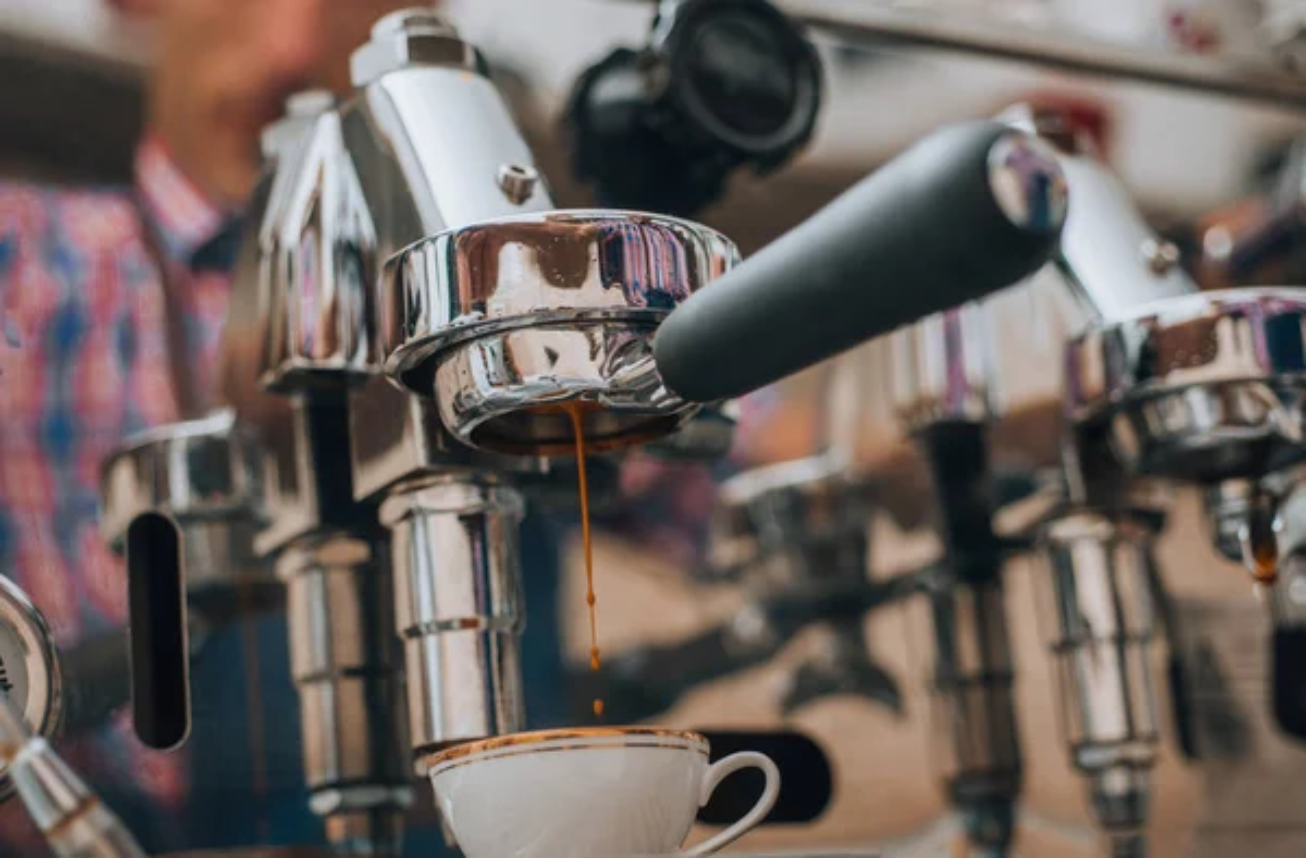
[request] How wide is the stream of espresso seen at [586, 536] where the fingers would close on it?
[reply] 0.002 metres
[request] To pick up the cup handle seen at [752, 815], how wide is it across?
[reply] 0.018 metres
[request] Before I go further, how long is the stream of espresso seen at [586, 536]?
[reply] 0.081 metres
[request] Say the depth of the cup handle seen at [752, 815].
[reply] 0.739 metres
[request] How about the black rubber grip, does it exceed 0.04 metres across?
[reply] Nope
[request] Tell me how far it is between the stream of espresso seen at [586, 536] and the cup handle seen at [752, 815].
[reply] 0.087 metres
